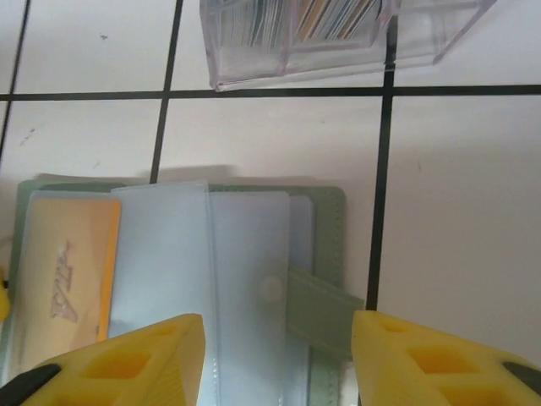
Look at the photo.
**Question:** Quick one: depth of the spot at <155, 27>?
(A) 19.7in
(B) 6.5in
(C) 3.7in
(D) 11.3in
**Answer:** B

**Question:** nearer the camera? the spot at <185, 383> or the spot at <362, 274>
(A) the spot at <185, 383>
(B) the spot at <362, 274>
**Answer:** A

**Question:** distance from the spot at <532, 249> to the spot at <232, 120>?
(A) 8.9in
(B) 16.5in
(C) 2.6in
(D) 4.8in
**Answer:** D

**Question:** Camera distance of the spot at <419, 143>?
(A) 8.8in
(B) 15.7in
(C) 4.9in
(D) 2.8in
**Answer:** C

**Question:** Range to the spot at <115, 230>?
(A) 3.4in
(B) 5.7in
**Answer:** B

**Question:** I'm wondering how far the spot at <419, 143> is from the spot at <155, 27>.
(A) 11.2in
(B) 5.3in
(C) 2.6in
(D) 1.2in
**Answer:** B

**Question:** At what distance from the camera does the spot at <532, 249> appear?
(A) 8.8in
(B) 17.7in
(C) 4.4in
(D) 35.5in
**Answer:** C

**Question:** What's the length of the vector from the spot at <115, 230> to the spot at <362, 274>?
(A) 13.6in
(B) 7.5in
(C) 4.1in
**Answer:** C

